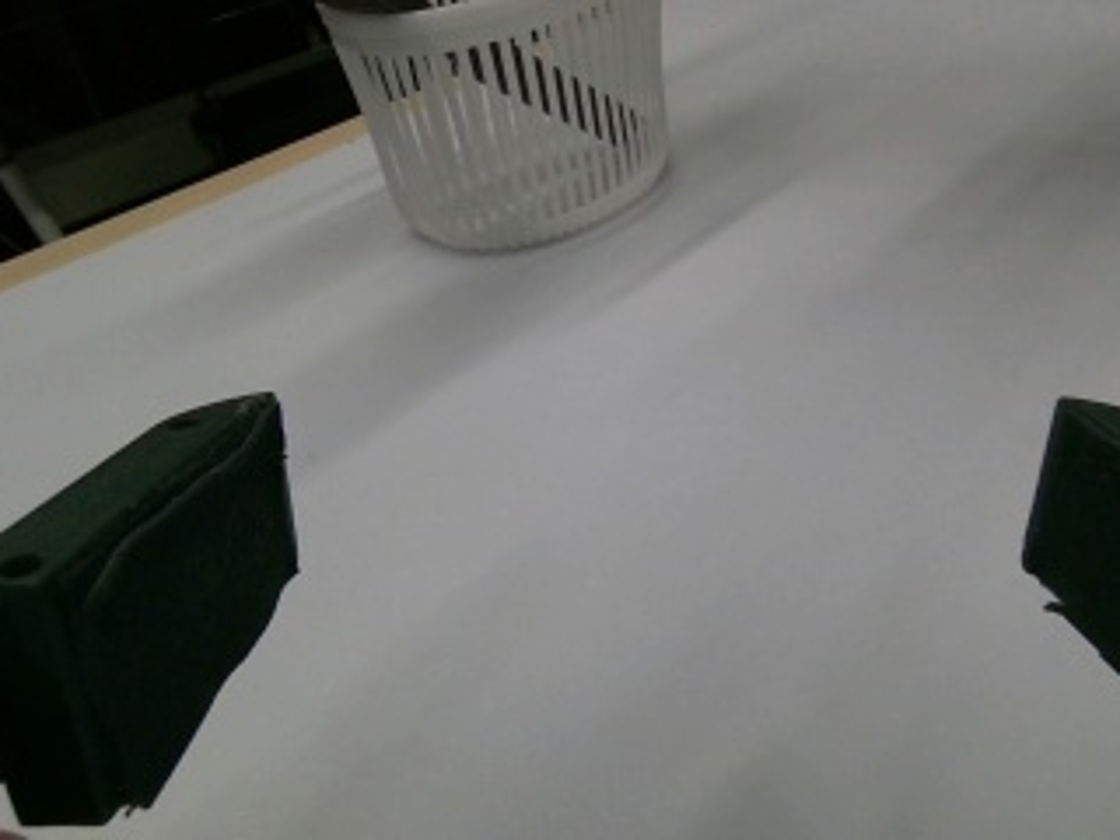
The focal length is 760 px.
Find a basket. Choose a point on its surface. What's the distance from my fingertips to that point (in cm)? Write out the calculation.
Where the fingertips would meet: pixel (673, 434), depth: about 11.2 cm
Basket: pixel (502, 113), depth: about 27.6 cm
Ahead = object depth - fingertip depth = 27.6 - 11.2 = 16.4 cm
Right of the fingertips: about -4.8 cm
Down from the fingertips: about -11.4 cm
Total distance = sqrt(ahead^2 + right^2 + down^2) = sqrt(16.4^2 + (-4.8)^2 + (-11.4)^2) = 20.5 cm
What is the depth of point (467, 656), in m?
0.17
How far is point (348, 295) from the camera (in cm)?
30.5
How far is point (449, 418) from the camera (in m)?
0.24
